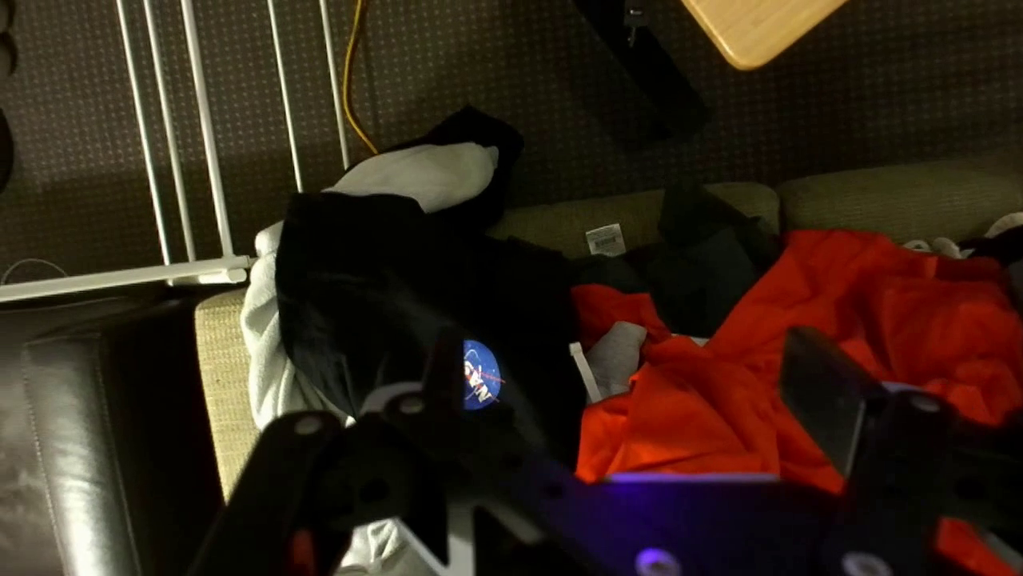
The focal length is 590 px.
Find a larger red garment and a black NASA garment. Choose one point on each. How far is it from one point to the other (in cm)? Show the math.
Larger red garment: pixel (911, 309), depth ≈ 62.5 cm
Black NASA garment: pixel (388, 277), depth ≈ 57.2 cm
Offset in the image plane ≈ 54.7 cm
Depth offset = 62.5 - 57.2 = 5.3 cm
Distance = sqrt(offset in the image plane^2 + depth offset^2) = sqrt(54.7^2 + 5.3^2) = 55.0 cm
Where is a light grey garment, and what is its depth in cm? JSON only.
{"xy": [612, 357], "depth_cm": 55.4}
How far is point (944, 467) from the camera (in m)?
0.09
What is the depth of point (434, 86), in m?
1.24
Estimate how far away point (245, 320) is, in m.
0.58
